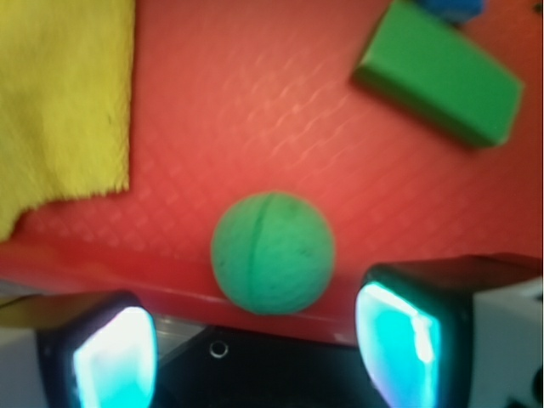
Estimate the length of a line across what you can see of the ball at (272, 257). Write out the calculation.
Real size ≈ 3.6 cm
Opposite edges: (272, 193), (272, 314)
Apparent size = 314 − 193 = 121 px
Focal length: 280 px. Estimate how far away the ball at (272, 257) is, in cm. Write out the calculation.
Distance = focal length × real size / apparent size = 280 × 3.6 / 121 = 8.3 cm
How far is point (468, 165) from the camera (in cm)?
10.9
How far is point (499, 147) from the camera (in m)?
0.108
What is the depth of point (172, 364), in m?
0.092
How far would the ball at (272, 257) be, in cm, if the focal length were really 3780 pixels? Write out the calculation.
Distance = focal length × real size / apparent size = 3780 × 3.6 / 121 = 112.5 cm
